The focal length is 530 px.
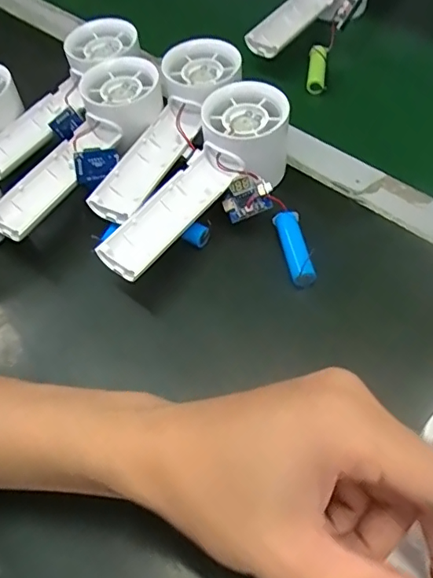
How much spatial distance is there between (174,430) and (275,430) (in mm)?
43

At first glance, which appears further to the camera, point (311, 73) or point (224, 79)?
point (311, 73)

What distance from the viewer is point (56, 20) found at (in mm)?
571

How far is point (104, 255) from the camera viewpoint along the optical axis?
31.5 cm

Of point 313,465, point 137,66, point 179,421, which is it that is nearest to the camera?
point 313,465

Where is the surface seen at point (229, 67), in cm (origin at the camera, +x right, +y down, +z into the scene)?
(1.0, -16.3, 38.5)

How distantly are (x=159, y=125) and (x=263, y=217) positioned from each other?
11.0 cm

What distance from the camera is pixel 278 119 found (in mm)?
344

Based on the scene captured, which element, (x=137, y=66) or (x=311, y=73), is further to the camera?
(x=311, y=73)

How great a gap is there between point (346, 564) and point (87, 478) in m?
0.10

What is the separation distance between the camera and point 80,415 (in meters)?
0.22

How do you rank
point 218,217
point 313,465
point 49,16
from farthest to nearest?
point 49,16 > point 218,217 > point 313,465

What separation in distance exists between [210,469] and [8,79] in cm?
32.8

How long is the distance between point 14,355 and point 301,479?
20.2 cm

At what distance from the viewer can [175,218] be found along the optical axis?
0.35m

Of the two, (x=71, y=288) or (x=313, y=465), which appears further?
(x=71, y=288)

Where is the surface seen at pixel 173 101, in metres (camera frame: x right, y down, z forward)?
(-0.032, -0.137, 0.383)

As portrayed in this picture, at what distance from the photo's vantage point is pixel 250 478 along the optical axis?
18.5 centimetres

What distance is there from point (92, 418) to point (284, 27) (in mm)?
394

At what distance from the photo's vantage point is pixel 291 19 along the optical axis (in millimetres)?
472

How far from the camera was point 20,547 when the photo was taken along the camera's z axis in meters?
0.27

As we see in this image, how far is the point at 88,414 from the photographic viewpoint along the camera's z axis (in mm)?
220

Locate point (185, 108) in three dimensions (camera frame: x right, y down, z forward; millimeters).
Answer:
(-23, -130, 379)
